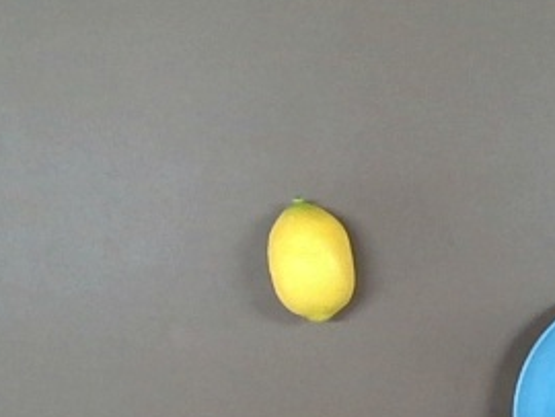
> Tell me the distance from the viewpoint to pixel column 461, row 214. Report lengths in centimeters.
62.5 centimeters
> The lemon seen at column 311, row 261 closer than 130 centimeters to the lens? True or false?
true
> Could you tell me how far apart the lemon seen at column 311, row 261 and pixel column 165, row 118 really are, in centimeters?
17.2 centimeters
